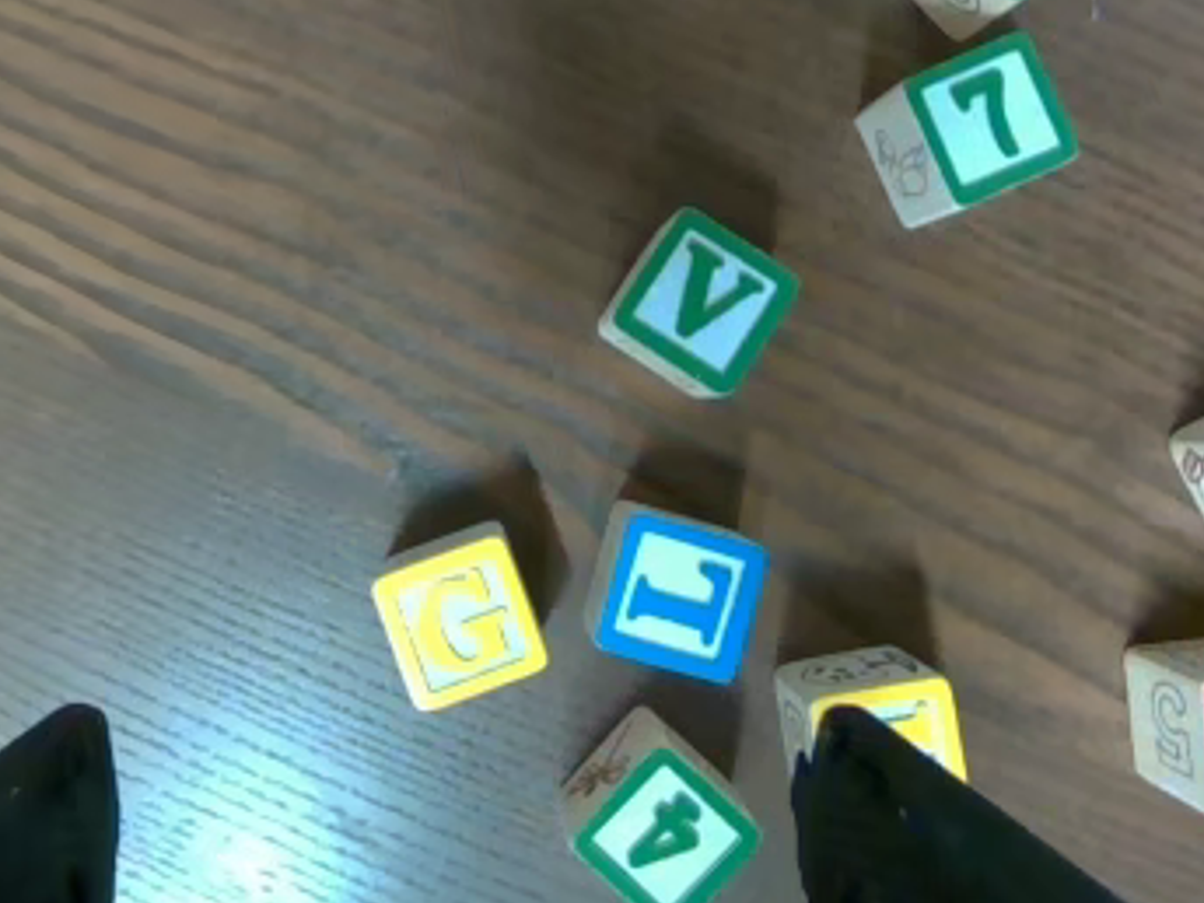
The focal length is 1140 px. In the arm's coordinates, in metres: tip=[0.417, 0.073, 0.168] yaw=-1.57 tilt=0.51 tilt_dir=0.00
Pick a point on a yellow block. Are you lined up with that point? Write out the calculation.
Yellow block: at (453, 596)
Spot straight below the gripper: (444, 569)
Offset right in the image ≈ 0.002 m
Offset up in the image ≈ -0.006 m
Image right, in the arm's axes = (cos(yaw), sin(yaw)) = (cos(-1.57), sin(-1.57)) = (0.001, -1.000)
Image up, in the arm's axes = (-sin(yaw), cos(yaw)) = (1.000, 0.001)
Move = offset right × image right + offset up × image up = 0.002 × (0.001, -1.000) + (-0.006) × (1.000, 0.001) = (-0.006, -0.002) m
Target = tip + move = (0.417, 0.073) + (-0.006, -0.002) = (0.411, 0.071) m
Distance to move = √((-0.006)² + (-0.002)²) = 0.006 m
Lined up (within 0.02 m)? 0.006 < 0.02, so yes
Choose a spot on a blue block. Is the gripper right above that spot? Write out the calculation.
Blue block: at (687, 568)
Spot straight below the gripper: (444, 569)
Offset right in the image ≈ 0.051 m
Offset up in the image ≈ 0.000 m
Image right, in the arm's axes = (cos(yaw), sin(yaw)) = (cos(-1.57), sin(-1.57)) = (0.001, -1.000)
Image up, in the arm's axes = (-sin(yaw), cos(yaw)) = (1.000, 0.001)
Move = offset right × image right + offset up × image up = 0.051 × (0.001, -1.000) + 0.000 × (1.000, 0.001) = (0.000, -0.051) m
Target = tip + move = (0.417, 0.073) + (0.000, -0.051) = (0.417, 0.022) m
Distance to move = √(0.000² + (-0.051)²) = 0.051 m
Lined up (within 0.02 m)? 0.051 ≥ 0.02, so no
